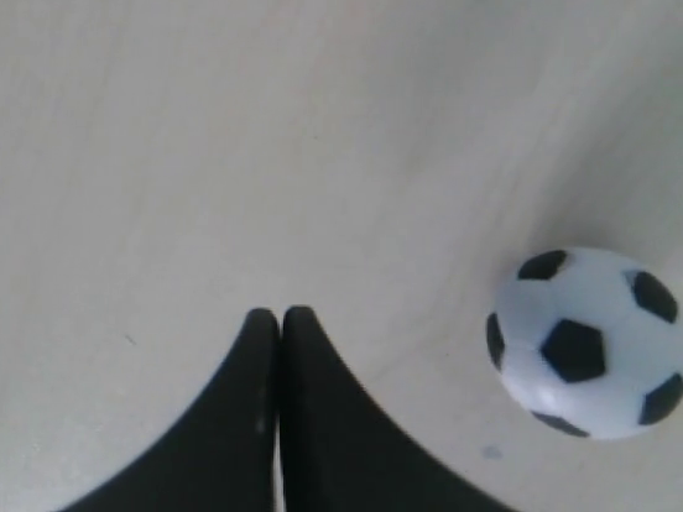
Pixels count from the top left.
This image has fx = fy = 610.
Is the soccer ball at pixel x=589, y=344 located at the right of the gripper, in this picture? Yes.
